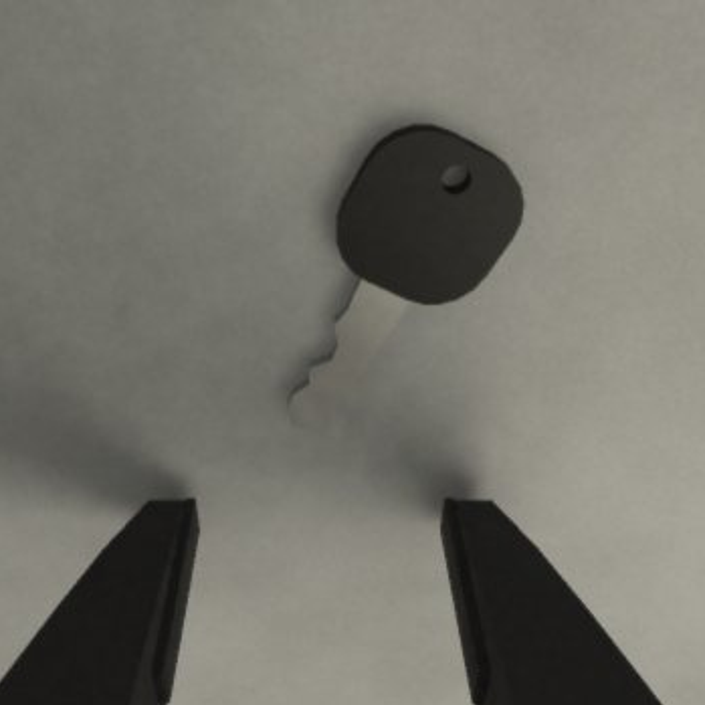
The Euclidean distance from the gripper fingertips to the key at (409, 249) is 55 millimeters.
